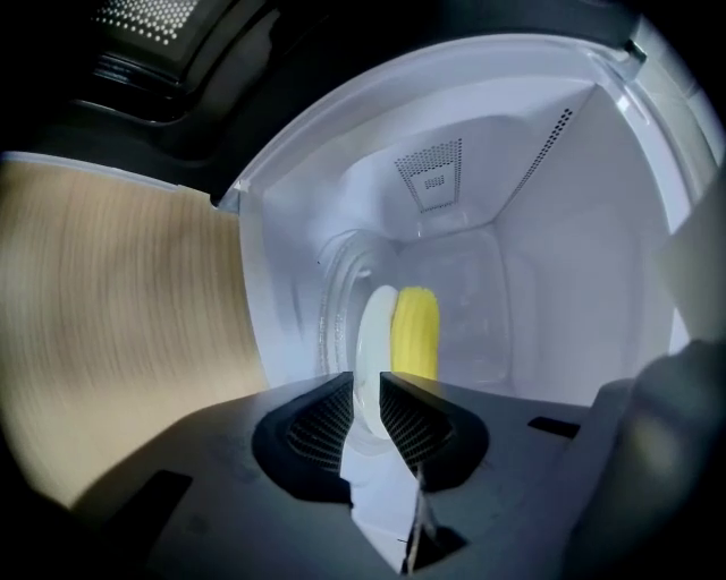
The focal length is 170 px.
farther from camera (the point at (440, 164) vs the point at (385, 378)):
The point at (440, 164)
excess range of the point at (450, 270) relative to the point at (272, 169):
18.3 centimetres
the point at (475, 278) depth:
24.4 centimetres
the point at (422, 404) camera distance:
6.3 centimetres
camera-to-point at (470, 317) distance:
25.2 centimetres
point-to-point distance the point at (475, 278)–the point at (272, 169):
28.5 centimetres
